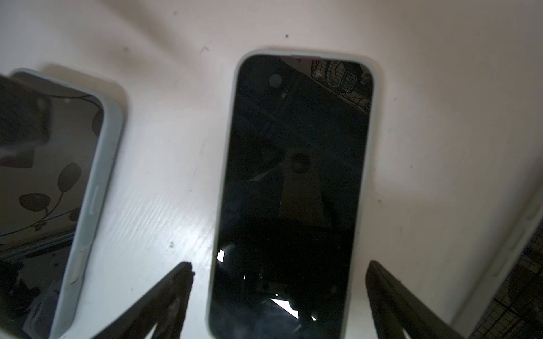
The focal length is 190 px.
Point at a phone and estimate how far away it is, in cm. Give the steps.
Location: (302, 100)
Opposite edges: (222, 190), (357, 207)
Apparent size = √((357 − 222)² + (207 − 190)²) = 136 px
True size ≈ 7.6 cm
Distance from the camera = focal length × true size ÷ apparent size = 190 × 7.6 ÷ 136 = 10.6 cm
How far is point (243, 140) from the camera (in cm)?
10.8
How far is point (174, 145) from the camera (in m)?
0.11
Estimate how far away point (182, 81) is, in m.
0.11
